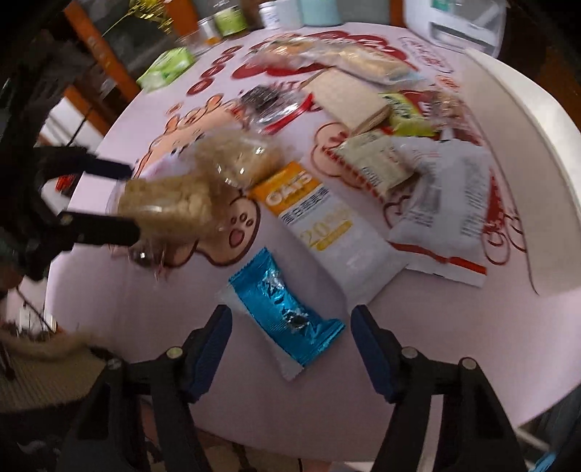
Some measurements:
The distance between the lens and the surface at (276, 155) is 17.5 cm.
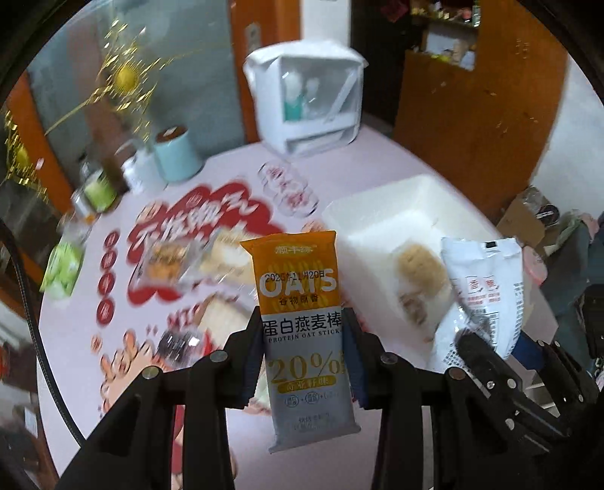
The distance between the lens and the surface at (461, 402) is 4.8 cm.
